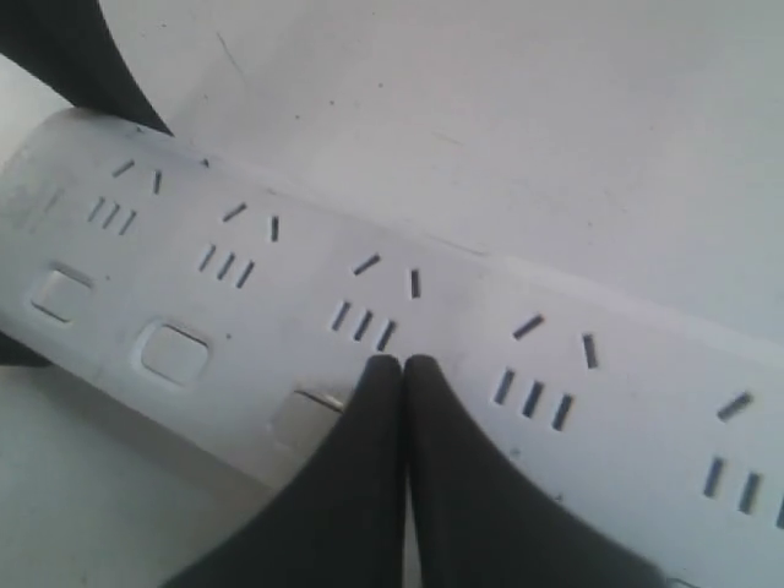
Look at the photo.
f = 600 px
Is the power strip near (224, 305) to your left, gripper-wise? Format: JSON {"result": true}
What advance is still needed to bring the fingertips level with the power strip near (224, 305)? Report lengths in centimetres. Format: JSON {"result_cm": 2.1}
